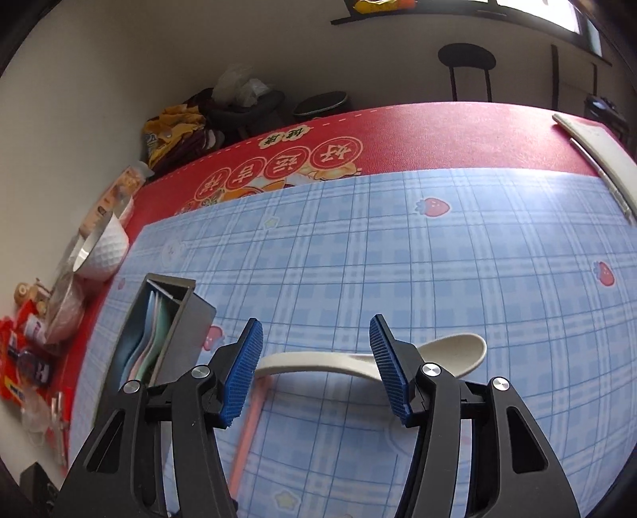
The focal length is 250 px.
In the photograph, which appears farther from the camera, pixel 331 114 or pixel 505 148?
pixel 331 114

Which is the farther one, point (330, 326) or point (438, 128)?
point (438, 128)

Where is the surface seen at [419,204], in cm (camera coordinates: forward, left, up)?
(19.9, -9.3, 5.3)

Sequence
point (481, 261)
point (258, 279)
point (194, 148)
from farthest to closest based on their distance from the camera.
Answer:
point (194, 148) > point (258, 279) > point (481, 261)

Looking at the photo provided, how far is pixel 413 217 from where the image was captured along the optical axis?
0.635 ft

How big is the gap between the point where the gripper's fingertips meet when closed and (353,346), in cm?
3.7

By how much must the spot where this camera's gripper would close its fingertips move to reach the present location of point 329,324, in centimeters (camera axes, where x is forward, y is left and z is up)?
(3.8, -1.0, -0.5)

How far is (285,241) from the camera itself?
229mm

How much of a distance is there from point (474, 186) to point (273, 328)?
219mm

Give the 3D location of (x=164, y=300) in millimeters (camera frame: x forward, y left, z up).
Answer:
(207, 146, -35)

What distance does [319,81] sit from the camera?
2.818ft

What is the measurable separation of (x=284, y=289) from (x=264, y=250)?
0.177ft

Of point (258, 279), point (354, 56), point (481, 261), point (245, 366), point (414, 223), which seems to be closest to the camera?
point (245, 366)

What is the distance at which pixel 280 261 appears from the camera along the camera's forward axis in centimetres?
21.7

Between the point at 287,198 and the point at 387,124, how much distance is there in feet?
0.62

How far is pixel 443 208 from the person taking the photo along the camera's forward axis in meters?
0.19

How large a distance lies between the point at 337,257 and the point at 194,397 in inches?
6.07

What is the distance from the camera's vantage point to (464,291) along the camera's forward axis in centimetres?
14.4

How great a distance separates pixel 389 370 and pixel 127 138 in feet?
3.54

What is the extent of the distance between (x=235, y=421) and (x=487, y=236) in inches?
9.27

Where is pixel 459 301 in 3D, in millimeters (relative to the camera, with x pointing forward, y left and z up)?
(142, -96, -24)

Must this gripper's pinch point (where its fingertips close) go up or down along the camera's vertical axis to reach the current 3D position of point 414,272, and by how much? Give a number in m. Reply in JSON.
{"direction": "up", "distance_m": 0.031}

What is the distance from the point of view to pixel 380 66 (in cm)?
74.5

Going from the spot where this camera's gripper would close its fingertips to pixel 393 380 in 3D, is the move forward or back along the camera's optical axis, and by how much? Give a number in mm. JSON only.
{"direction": "back", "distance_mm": 48}

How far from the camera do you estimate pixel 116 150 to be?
0.62 meters

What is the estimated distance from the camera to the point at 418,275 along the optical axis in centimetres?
16.4

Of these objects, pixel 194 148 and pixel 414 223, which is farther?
pixel 194 148
